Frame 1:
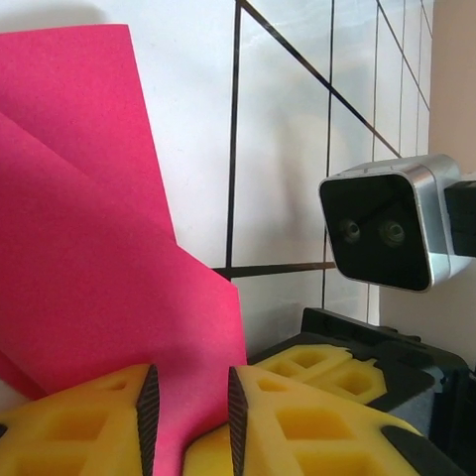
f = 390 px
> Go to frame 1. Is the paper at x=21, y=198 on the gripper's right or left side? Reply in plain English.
Easy: left.
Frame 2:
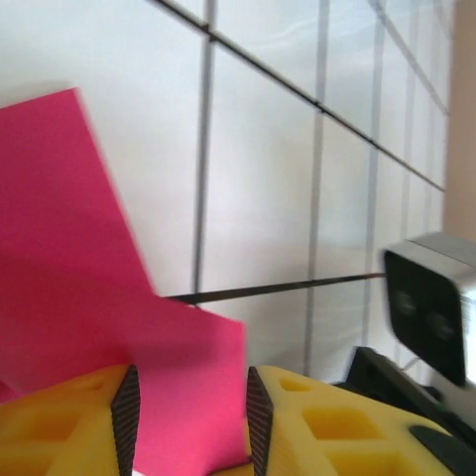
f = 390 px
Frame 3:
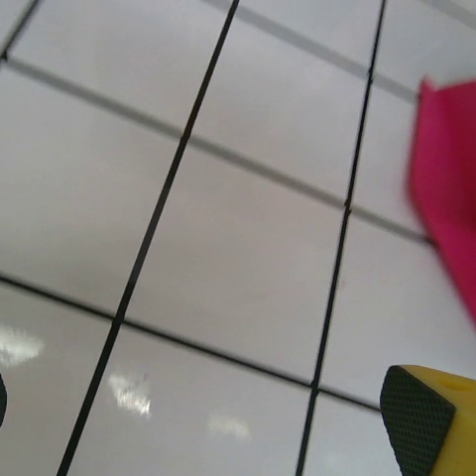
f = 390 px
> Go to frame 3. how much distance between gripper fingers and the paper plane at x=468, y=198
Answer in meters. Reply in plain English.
Something like 0.241 metres.
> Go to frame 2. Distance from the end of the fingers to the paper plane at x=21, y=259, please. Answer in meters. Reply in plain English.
Something like 0.052 metres.
